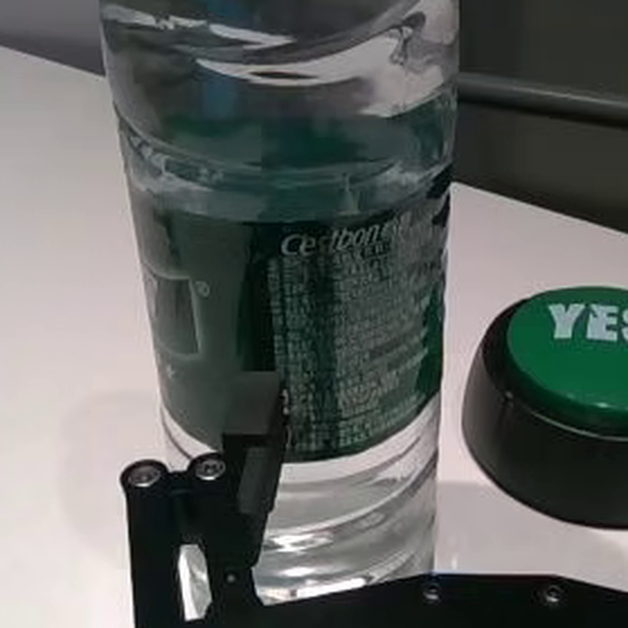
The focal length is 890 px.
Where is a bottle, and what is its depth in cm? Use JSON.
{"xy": [282, 21], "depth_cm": 14.0}
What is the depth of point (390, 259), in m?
0.17
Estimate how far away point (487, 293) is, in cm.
35.8
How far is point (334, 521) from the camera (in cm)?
20.5
